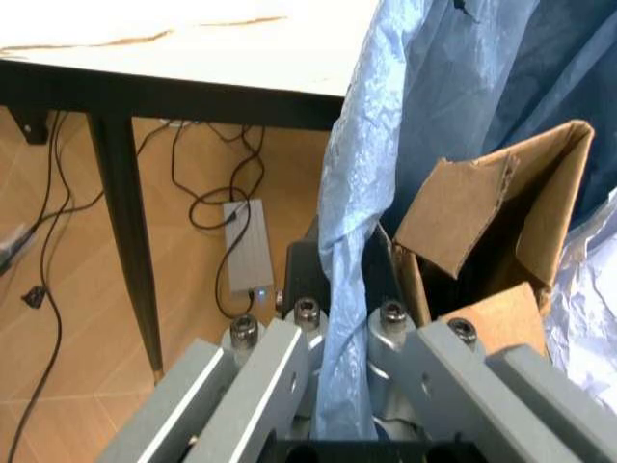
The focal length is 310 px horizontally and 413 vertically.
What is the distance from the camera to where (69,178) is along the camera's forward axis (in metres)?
1.077

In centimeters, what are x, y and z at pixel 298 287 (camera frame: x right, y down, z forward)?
(-0.3, 1.4, 11.2)

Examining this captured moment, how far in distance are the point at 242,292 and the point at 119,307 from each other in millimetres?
365

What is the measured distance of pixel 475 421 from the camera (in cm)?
6.6

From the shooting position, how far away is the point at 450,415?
74 millimetres

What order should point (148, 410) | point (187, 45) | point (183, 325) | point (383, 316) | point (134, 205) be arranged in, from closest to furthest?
1. point (148, 410)
2. point (383, 316)
3. point (187, 45)
4. point (134, 205)
5. point (183, 325)

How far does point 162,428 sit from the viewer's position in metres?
0.066

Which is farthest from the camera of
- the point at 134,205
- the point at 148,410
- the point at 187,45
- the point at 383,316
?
the point at 134,205

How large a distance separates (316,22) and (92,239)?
1.013 meters

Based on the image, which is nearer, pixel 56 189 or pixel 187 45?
pixel 187 45

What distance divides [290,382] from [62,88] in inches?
10.83

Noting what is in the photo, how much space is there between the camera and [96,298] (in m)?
0.928

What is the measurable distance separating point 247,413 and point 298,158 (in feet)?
4.135

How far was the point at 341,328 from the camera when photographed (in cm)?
9.4

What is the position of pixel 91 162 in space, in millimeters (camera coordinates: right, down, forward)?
(-779, -197, 1117)

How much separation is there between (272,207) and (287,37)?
88.9 cm

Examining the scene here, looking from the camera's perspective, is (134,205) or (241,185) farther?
(241,185)

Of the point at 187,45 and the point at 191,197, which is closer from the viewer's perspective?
the point at 187,45

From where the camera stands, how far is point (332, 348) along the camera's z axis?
9.3 centimetres

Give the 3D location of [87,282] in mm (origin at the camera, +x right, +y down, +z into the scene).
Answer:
(-668, 106, 942)

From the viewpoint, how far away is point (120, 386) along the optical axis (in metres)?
0.846

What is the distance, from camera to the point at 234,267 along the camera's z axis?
100.7cm

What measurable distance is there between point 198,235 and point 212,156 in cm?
28.1
